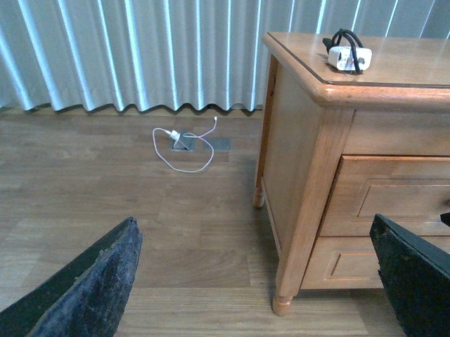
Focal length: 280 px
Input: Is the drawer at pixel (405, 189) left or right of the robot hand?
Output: Right
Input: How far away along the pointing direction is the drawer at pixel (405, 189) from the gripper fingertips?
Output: 10.0 in
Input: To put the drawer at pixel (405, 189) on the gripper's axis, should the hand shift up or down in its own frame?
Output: Down
